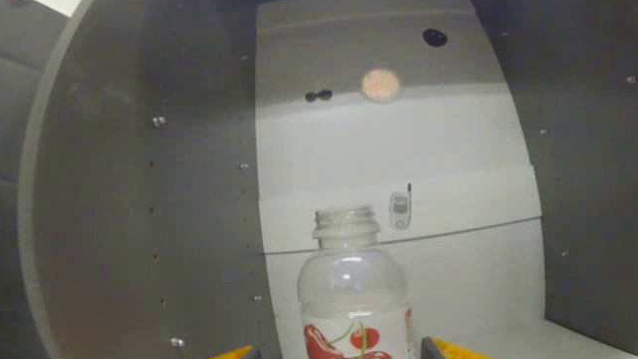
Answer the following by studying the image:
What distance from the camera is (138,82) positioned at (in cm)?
17.8

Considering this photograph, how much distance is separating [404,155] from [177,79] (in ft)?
0.961

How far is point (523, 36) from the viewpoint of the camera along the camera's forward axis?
0.309m

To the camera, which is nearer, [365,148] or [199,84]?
[199,84]

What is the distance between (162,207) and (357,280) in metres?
0.141

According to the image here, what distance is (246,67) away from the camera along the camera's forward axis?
16.17 inches

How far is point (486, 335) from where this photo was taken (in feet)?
1.116

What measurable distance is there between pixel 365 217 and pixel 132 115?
0.529 ft

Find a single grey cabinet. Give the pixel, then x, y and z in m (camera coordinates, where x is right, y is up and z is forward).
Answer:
(138, 149), at (-0.116, 0.022, 0.178)

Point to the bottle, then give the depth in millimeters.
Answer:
(356, 334), 144 millimeters

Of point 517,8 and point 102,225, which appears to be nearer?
point 102,225

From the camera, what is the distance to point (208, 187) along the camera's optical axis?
0.895 ft

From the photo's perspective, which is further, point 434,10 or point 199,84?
point 434,10

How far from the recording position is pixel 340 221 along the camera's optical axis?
167 millimetres

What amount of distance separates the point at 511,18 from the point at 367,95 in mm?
251

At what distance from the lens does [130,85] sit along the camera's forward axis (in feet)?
0.557

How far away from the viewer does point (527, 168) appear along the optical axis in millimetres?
363

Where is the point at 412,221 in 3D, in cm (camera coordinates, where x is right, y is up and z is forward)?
(11.7, -6.1, 38.0)

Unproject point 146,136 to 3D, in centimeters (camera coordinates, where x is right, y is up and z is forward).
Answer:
(-11.6, 3.3, 18.7)
